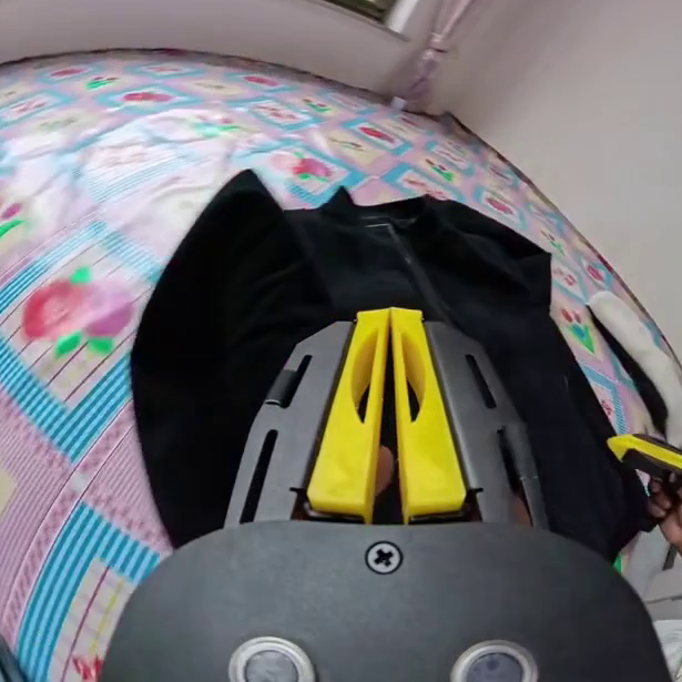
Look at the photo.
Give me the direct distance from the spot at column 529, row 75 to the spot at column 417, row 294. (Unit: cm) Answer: 162.6cm
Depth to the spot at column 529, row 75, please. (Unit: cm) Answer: 102.7cm
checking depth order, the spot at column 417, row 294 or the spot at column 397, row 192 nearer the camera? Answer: the spot at column 417, row 294
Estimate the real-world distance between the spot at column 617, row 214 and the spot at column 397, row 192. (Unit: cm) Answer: 107.7cm
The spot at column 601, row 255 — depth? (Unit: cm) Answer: 103.0cm
